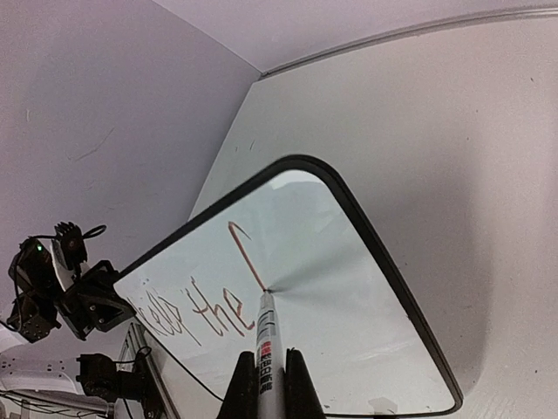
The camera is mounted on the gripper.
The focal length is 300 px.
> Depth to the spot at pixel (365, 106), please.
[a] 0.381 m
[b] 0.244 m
[a]
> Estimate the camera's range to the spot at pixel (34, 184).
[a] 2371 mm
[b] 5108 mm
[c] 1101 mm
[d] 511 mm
[d]
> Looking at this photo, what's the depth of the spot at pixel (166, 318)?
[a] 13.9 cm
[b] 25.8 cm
[b]
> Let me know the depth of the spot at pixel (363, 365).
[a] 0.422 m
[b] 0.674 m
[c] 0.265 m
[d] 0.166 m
[d]
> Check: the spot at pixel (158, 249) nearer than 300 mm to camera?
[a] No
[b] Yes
[b]
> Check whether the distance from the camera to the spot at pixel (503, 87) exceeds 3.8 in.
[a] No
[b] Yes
[b]
